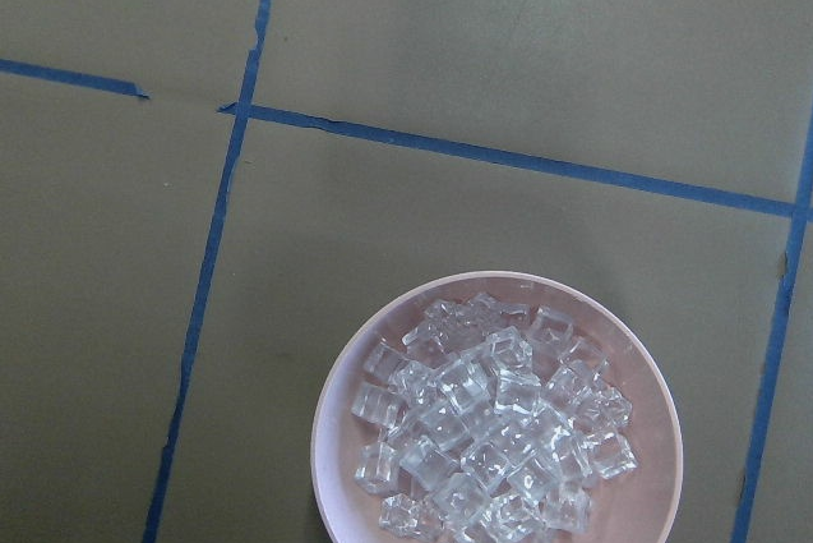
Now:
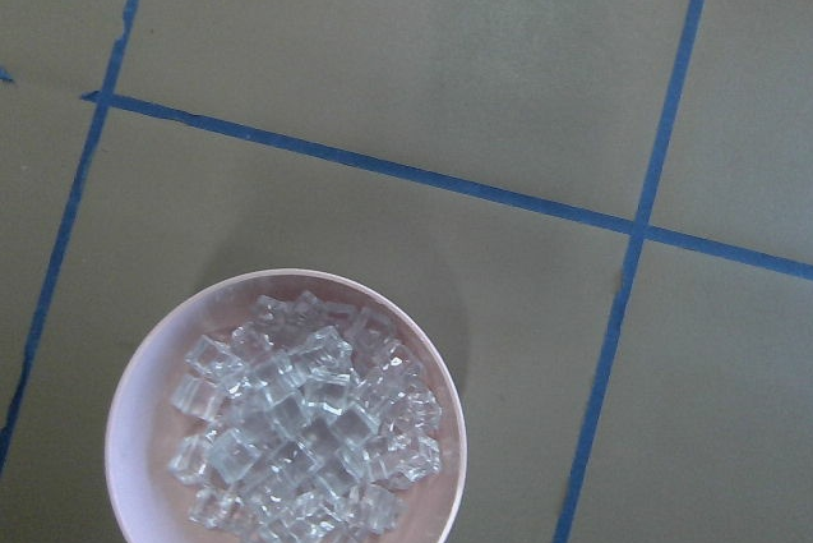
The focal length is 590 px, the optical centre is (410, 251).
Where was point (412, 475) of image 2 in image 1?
[605, 474]
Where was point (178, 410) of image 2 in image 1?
[358, 420]
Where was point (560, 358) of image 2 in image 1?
[728, 346]
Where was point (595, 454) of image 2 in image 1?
[769, 440]
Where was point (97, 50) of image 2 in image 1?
[232, 62]
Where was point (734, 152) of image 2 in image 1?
out of view
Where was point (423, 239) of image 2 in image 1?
[578, 234]
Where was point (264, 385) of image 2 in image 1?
[449, 390]
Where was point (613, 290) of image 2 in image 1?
[777, 274]
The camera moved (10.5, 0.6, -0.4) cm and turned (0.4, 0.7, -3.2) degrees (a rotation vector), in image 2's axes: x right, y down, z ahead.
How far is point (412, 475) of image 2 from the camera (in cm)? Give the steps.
In image 1: (605, 474)
Lens distortion: small
Without the rotation = (605, 474) rotated by (-0.4, -0.7, 3.2) degrees = (585, 488)
Shift in x = 585 - 412 = 173 px
Pixels from centre = 585 - 410 = 175 px
Depth = (focal length × move right - pixels from centre × move ahead) / shift = (590 × 10.5 - 175 × (-0.4)) / 173 = (6195 - (-70)) / 173 = 6265 / 173 = 36.2 cm
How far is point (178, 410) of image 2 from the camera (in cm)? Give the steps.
In image 1: (358, 420)
Lens distortion: small
Without the rotation = (358, 420) rotated by (-0.4, -0.7, 3.2) degrees = (341, 421)
Shift in x = 341 - 178 = 163 px
Pixels from centre = 341 - 410 = -69 px
Depth = (focal length × move right - pixels from centre × move ahead) / shift = (590 × 10.5 - (-69) × (-0.4)) / 163 = (6195 - 27.6) / 163 = 6167.4 / 163 = 37.8 cm
